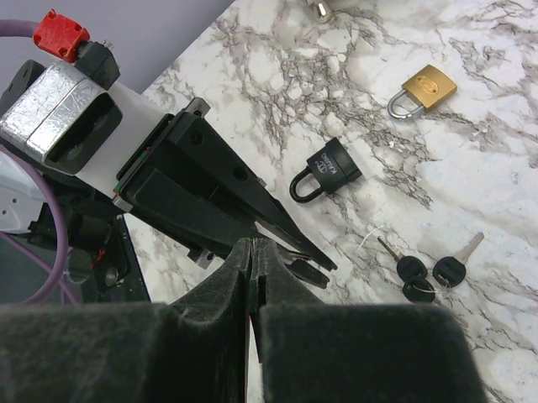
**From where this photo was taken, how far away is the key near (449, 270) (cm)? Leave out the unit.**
32

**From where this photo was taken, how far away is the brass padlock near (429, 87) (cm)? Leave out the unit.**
38

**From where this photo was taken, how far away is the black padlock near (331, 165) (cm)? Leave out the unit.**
39

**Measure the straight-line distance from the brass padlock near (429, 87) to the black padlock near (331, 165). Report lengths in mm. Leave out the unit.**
142

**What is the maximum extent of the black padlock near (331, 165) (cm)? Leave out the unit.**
9

